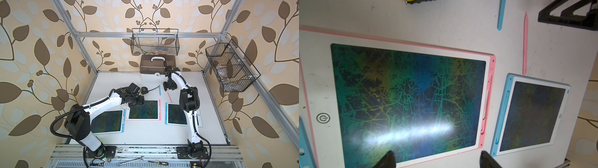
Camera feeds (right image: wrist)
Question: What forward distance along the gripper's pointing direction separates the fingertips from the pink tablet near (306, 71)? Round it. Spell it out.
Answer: six centimetres

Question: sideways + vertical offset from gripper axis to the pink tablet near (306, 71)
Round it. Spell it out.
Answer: left fifteen centimetres, up five centimetres

